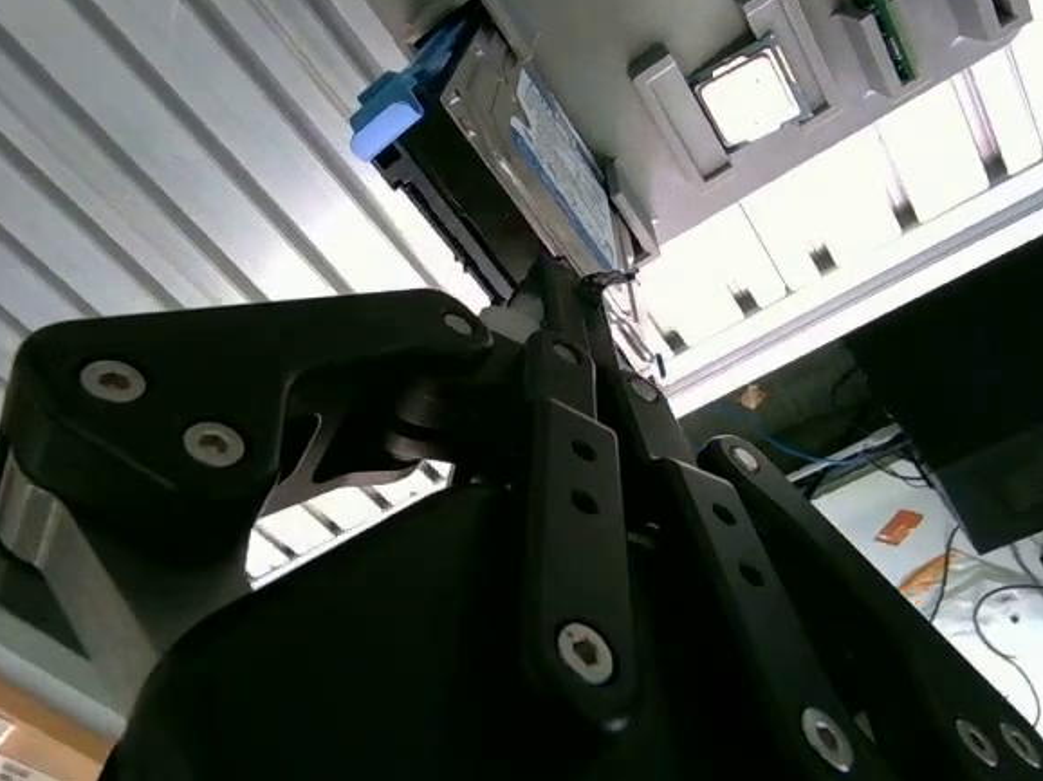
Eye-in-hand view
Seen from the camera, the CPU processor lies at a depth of 28 centimeters.
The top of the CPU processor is 2 centimeters above the table.
